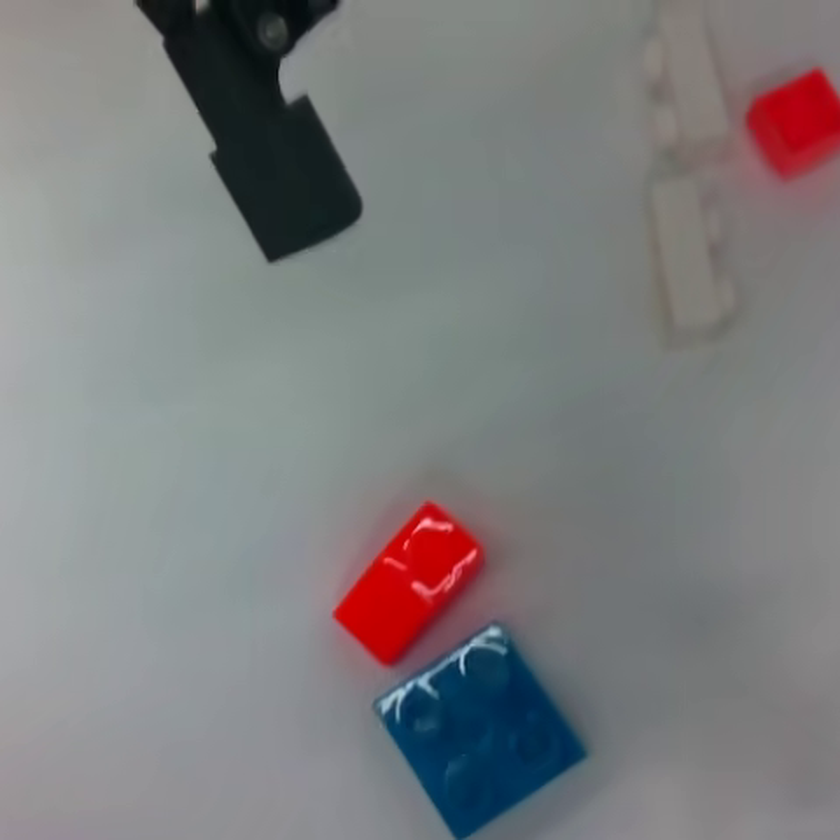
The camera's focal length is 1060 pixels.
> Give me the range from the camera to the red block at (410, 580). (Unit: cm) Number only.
21.3
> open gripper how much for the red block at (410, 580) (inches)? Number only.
0.6
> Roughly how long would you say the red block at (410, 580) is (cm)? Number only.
3.1
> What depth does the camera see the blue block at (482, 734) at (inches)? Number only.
8.3
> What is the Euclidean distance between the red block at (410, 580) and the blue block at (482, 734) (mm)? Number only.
33
